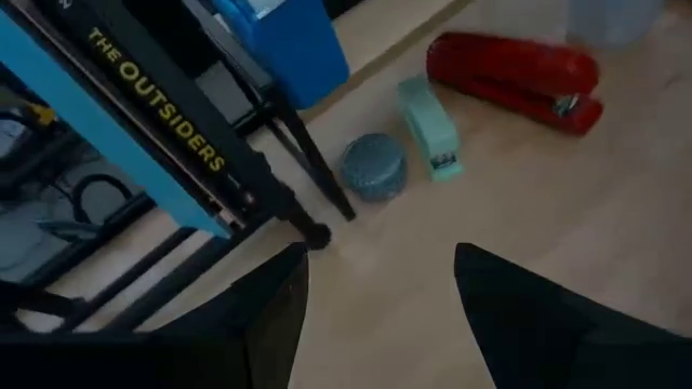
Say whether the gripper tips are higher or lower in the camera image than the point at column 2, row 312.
higher

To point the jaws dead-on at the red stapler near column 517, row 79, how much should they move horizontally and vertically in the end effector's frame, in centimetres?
15.0 centimetres to the right, 4.8 centimetres up

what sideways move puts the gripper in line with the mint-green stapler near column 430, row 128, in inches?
2.5 inches to the right

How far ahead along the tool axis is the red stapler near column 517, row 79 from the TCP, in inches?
around 10.0 inches

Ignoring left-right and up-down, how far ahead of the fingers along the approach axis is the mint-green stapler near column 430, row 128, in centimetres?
around 22.3 centimetres

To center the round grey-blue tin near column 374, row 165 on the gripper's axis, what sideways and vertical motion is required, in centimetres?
1.3 centimetres to the right, 2.8 centimetres down

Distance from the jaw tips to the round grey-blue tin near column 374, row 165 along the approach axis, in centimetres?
around 22.1 centimetres

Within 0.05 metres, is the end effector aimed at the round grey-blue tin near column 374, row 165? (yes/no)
yes

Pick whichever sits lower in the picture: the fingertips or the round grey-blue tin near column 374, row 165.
the fingertips

